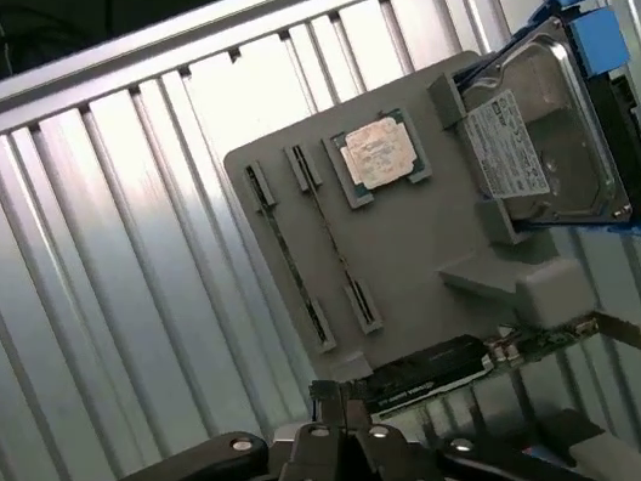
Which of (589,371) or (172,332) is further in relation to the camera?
(589,371)

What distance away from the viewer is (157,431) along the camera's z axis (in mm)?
355

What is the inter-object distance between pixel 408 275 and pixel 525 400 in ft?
0.464

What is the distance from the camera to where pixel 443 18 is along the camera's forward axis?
0.363 metres

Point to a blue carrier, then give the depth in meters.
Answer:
[600,41], 0.209 meters

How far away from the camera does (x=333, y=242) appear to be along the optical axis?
0.350 m

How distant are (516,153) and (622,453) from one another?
0.198 m

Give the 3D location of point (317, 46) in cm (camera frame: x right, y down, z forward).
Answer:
(-0.2, -14.4, 35.7)

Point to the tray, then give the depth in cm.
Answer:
(430, 245), 35.7 cm

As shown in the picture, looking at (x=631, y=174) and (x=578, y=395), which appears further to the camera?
(x=578, y=395)

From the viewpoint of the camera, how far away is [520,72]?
0.812 feet

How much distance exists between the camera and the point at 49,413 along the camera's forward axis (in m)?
0.349

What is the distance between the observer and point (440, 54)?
0.361 metres

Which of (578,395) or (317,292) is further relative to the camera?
(578,395)

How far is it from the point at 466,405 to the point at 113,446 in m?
0.274

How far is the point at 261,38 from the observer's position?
1.170 feet

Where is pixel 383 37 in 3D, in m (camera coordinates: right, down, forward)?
(0.046, -0.151, 0.359)

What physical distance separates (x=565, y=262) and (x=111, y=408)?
323 millimetres

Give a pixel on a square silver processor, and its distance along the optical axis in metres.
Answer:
(380, 153), 0.339 metres

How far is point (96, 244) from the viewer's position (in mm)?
350
